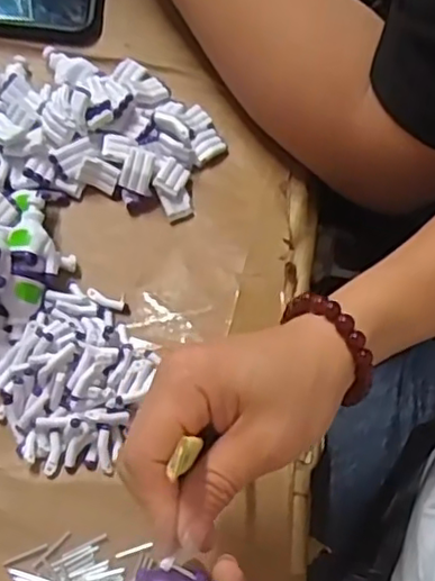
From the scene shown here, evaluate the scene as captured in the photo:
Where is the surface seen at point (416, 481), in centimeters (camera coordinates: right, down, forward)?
(12.1, 11.7, 41.0)

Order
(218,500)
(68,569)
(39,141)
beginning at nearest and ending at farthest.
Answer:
(218,500) < (68,569) < (39,141)

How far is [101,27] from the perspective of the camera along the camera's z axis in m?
0.505

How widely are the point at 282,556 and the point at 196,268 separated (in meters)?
0.177

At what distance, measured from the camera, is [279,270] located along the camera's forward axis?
428 millimetres

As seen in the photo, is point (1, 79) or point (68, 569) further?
point (1, 79)

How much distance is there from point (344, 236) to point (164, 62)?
21.2 cm

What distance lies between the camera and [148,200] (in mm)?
445

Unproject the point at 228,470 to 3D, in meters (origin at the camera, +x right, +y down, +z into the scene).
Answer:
(0.004, 0.068, 0.256)

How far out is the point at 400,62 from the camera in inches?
15.26

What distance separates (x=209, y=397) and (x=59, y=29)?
0.338m

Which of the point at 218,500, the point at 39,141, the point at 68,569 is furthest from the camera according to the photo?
the point at 39,141

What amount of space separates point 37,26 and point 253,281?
0.231m

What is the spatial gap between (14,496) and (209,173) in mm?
231

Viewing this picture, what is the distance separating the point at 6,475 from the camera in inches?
14.46

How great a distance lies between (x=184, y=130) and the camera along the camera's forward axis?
455mm

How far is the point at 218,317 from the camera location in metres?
0.413

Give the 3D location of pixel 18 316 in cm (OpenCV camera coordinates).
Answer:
(-11.3, 1.6, 40.0)

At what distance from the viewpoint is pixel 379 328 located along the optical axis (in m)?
0.286

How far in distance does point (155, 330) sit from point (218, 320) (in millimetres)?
37

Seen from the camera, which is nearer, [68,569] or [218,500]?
[218,500]

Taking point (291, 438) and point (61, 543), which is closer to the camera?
point (291, 438)

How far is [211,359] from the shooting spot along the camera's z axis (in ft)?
0.854
